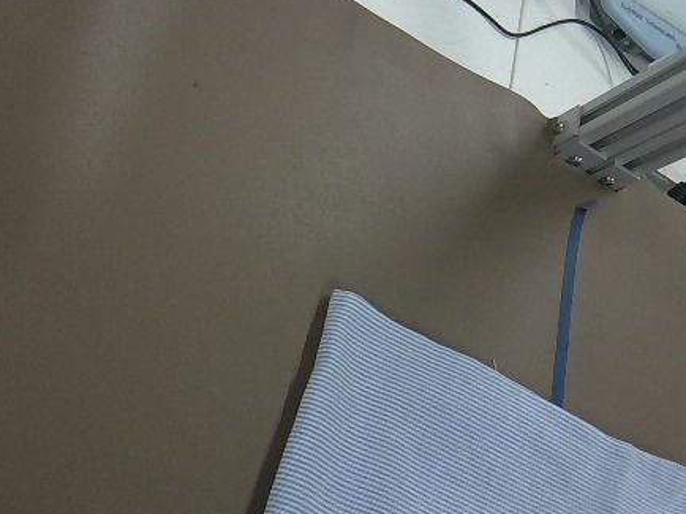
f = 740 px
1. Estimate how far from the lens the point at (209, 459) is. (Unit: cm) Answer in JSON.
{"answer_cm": 34.2}
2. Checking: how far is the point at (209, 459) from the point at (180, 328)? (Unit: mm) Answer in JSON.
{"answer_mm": 63}
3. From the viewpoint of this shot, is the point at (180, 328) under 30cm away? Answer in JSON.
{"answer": false}
